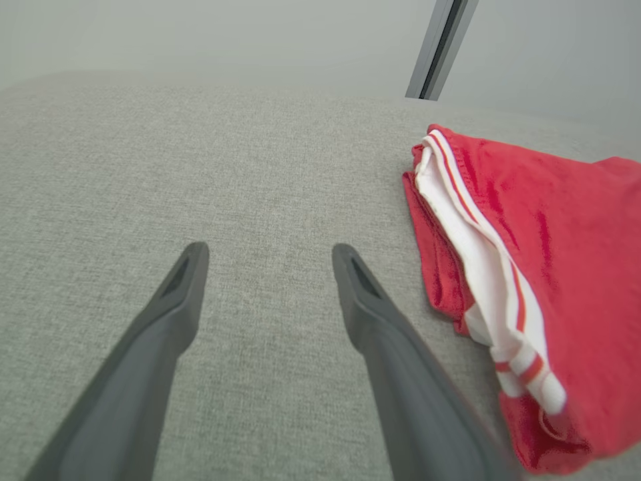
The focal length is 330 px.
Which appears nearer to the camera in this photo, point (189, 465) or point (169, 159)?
point (189, 465)

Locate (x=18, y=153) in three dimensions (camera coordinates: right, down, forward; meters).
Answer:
(-0.219, -0.063, 0.208)

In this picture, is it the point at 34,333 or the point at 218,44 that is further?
the point at 218,44

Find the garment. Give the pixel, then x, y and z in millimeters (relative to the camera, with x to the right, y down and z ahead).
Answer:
(575,267), at (119, 13, 165)

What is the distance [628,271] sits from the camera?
0.17m

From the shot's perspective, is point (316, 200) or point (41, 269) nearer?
point (41, 269)

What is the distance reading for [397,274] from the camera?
0.18 meters

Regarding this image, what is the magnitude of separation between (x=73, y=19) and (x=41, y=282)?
70.8cm

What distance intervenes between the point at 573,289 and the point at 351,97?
286 mm

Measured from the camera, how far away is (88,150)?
0.22 meters

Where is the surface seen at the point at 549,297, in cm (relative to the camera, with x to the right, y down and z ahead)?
(9.8, 2.4, 15.1)

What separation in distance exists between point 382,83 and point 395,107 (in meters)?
0.37

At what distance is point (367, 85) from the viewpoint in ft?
2.20

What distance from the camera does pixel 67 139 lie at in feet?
0.74

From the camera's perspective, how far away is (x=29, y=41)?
58.0cm

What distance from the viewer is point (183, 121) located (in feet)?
0.87

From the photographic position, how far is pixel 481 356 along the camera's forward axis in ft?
0.50

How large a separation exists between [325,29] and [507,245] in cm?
58.5
